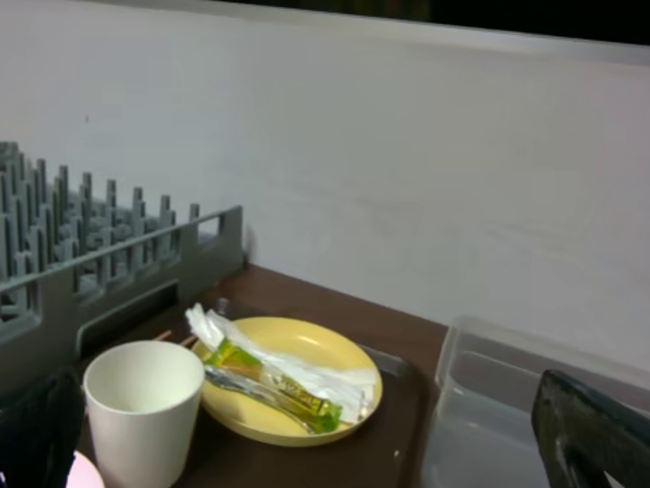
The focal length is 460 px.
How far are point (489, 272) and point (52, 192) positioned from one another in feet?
2.068

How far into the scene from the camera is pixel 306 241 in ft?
2.227

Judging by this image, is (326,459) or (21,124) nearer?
(326,459)

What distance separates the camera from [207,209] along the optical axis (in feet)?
2.360

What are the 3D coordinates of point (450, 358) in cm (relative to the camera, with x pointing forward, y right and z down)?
(35.0, 9.4, 8.7)

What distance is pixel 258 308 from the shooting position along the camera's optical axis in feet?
1.932

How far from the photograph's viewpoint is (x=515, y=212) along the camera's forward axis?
22.60 inches

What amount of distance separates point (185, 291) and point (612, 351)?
0.533m

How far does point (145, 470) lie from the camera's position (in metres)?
0.292

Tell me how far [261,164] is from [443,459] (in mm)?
457

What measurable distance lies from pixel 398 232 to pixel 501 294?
0.506ft

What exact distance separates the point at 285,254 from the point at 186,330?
228 mm

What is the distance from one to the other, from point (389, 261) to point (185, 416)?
403 millimetres

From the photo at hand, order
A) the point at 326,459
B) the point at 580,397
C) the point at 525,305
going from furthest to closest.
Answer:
the point at 525,305 → the point at 326,459 → the point at 580,397

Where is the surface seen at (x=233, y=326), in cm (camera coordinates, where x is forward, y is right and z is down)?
(47.6, -9.6, 8.6)

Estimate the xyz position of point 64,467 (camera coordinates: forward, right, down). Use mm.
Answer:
(89, -53, 45)

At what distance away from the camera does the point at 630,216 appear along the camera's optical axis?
21.00 inches

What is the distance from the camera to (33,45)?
0.765 meters

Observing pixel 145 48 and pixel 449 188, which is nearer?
pixel 449 188

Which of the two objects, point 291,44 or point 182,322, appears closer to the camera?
point 182,322

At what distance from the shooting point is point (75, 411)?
0.093 metres

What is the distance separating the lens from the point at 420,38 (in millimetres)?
567

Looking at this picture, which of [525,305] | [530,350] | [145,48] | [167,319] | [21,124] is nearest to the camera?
[530,350]
